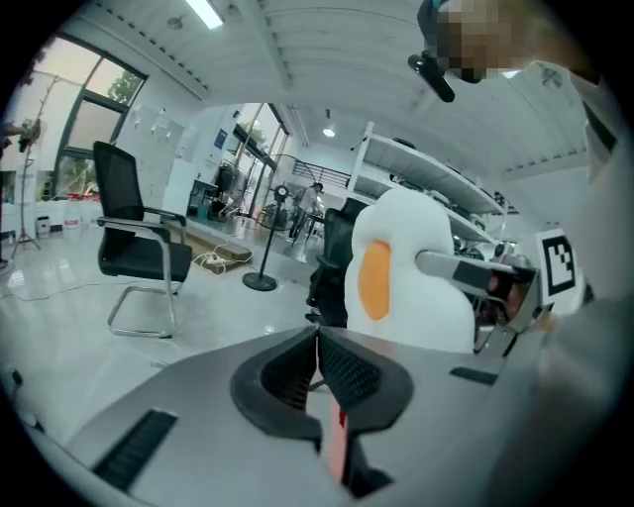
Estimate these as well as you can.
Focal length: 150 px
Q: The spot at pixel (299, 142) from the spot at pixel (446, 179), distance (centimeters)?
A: roughly 835.7cm
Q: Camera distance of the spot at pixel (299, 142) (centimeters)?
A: roughly 724.4cm
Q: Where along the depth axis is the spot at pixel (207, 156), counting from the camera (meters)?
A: roughly 2.782m
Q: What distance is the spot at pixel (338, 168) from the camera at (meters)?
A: roughly 7.273m
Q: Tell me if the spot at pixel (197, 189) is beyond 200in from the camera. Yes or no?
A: no
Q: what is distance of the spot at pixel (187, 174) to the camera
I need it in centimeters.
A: roughly 215.5cm
